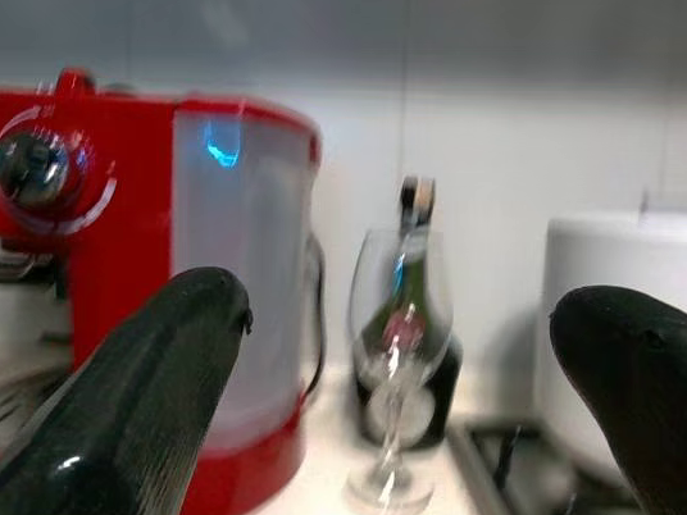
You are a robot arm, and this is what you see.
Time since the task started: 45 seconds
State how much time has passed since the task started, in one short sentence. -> 45 seconds have passed since the task started.
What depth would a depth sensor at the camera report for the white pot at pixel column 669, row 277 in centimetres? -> It's roughly 30.0 centimetres from the lens.
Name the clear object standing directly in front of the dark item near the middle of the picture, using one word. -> Glass
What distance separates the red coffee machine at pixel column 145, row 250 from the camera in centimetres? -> 32.1 centimetres from the camera.
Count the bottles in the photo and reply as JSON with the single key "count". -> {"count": 1}
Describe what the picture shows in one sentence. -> A slightly blurry kitchen counter holds a red appliance with a translucent tank, a wine glass in front of a dark green bottle, and a white pot-like container on the right, with two black gripper fingers in the foreground.
